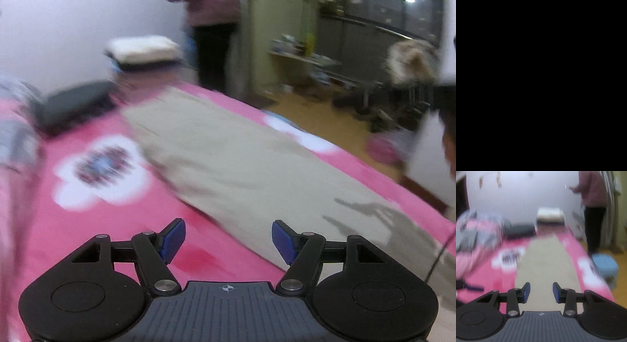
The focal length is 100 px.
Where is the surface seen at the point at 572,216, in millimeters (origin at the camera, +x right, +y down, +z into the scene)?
(581, -761, 1702)

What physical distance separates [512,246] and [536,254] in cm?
29.0

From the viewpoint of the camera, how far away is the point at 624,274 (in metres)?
0.903

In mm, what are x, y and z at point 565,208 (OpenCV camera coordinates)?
(435, -885, 1628)

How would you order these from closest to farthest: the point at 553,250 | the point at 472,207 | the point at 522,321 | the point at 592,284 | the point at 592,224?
the point at 522,321, the point at 592,284, the point at 553,250, the point at 592,224, the point at 472,207

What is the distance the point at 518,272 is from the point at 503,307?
0.573 ft

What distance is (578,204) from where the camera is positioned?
1.556m

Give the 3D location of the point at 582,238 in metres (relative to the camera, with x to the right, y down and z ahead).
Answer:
(0.855, -0.384, 1.901)

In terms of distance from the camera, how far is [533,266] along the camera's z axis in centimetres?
46.4

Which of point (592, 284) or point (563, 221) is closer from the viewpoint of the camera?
point (592, 284)

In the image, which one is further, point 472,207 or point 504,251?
point 472,207

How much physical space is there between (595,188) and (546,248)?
3.235 feet

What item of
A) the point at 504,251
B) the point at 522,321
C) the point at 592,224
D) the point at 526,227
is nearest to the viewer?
the point at 522,321

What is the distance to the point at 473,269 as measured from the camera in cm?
49.1

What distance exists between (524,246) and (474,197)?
1941 mm

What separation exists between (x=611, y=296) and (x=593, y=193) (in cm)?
111.2

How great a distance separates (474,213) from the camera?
760 mm

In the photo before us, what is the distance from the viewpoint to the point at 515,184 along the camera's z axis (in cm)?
139.7

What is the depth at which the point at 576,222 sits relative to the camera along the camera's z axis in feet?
5.770

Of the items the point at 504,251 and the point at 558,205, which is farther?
the point at 558,205

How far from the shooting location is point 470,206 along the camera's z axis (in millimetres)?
1554

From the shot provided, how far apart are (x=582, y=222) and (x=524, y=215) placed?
114.2cm

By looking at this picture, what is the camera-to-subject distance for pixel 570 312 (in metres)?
0.058
